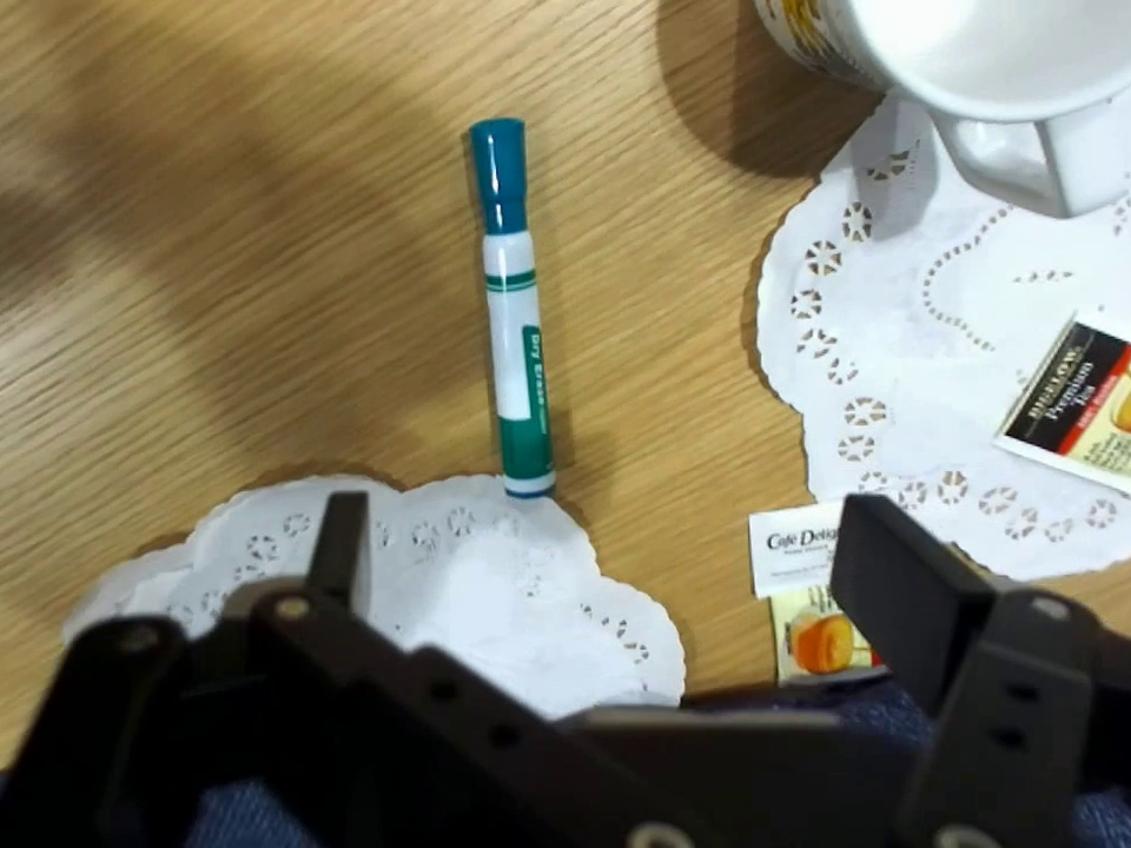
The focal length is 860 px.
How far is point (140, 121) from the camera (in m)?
0.279
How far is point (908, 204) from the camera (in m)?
0.292
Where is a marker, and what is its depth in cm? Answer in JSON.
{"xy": [514, 311], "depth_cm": 28.8}
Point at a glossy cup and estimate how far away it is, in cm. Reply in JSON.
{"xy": [1003, 75], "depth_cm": 21.2}
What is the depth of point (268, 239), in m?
0.294
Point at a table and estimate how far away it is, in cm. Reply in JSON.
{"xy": [667, 330], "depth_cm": 30.7}
